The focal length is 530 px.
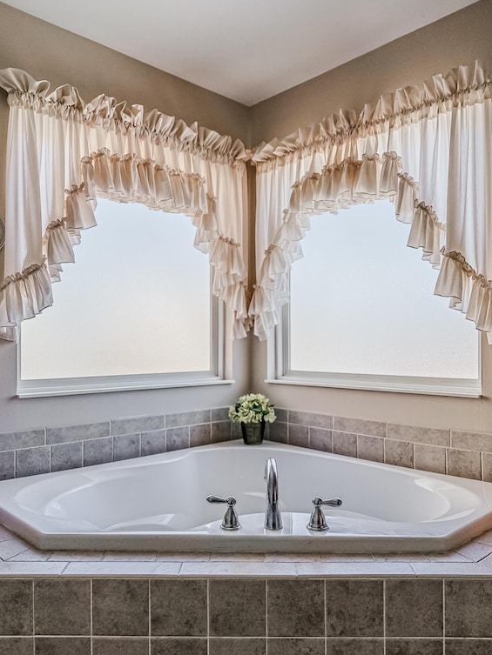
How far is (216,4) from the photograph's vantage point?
2.34 meters

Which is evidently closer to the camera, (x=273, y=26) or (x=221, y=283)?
(x=273, y=26)

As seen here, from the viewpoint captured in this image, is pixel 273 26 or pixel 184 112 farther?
pixel 184 112

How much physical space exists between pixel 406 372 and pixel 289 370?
79cm

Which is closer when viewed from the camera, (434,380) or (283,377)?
(434,380)

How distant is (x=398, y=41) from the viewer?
8.45 feet

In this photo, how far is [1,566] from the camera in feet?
4.82

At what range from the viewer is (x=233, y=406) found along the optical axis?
10.0 ft

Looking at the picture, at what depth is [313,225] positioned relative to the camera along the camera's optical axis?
3.10m

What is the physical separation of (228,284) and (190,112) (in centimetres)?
99

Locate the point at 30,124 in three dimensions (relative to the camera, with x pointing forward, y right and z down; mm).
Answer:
(2292, -926, -873)

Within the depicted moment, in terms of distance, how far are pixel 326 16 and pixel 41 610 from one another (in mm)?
2560

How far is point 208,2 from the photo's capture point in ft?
7.61

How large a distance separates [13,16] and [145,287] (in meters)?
1.35

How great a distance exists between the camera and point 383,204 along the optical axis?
2.75 metres

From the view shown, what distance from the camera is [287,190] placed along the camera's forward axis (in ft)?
9.83

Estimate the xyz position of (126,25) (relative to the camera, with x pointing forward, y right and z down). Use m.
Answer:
(2.49, -0.55, -1.40)

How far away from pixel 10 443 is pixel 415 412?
1.84m

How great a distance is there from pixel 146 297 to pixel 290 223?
887 mm

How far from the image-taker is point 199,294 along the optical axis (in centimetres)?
317

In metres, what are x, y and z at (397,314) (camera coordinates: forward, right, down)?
(2.68, 0.77, -0.07)
